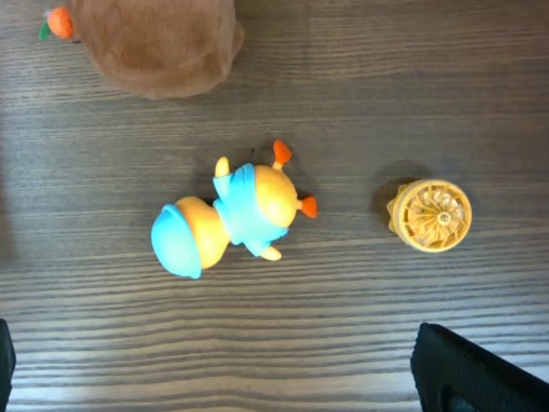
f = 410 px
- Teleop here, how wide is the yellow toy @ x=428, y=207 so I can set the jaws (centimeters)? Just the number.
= 5.2
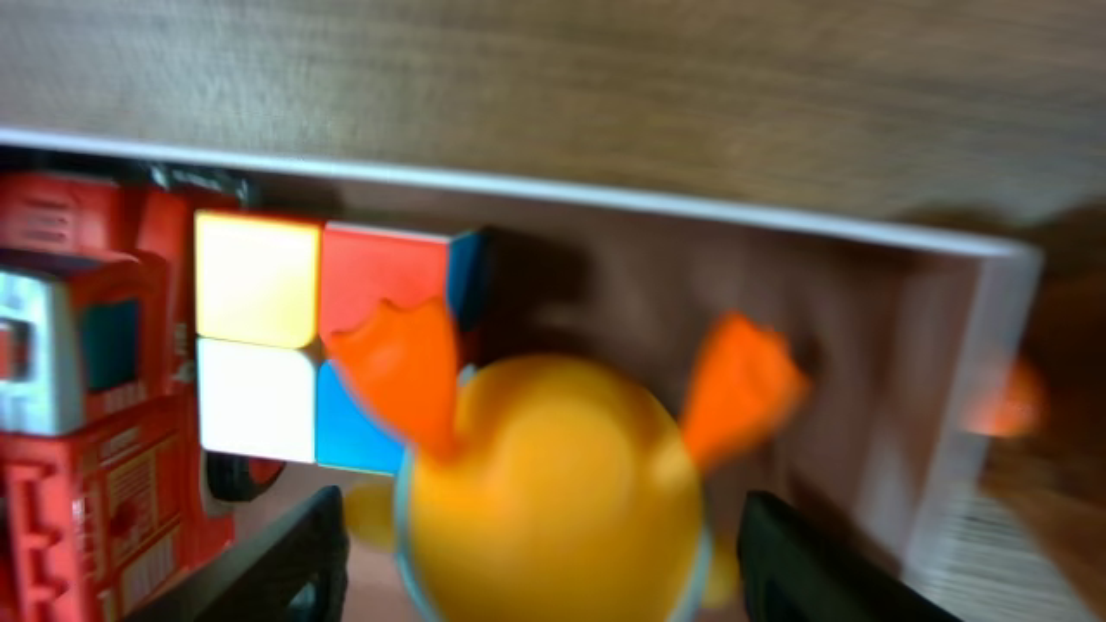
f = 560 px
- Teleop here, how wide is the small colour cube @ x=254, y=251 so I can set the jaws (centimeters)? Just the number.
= 2.4
